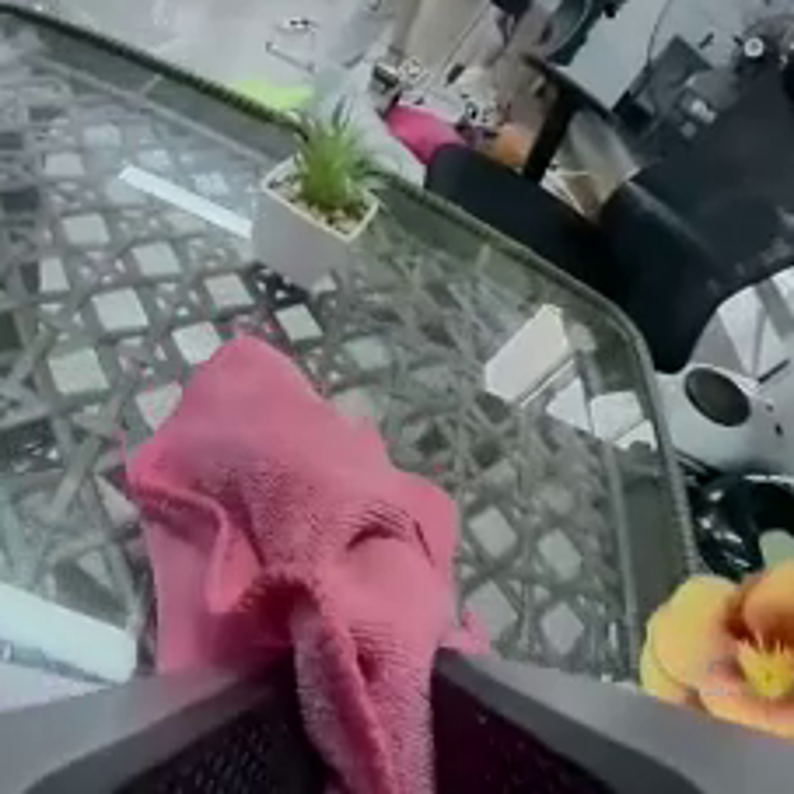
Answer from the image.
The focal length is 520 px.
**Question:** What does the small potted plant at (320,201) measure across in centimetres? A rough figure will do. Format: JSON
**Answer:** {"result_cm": 5}

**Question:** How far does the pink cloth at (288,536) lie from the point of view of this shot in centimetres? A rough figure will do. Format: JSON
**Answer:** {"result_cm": 10}

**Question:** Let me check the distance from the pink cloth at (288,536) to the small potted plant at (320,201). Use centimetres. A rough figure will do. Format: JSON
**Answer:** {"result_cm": 19}

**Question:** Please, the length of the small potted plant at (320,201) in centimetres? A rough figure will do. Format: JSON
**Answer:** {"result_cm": 8}

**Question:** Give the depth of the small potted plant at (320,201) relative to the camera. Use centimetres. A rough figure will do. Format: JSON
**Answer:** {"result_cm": 25}

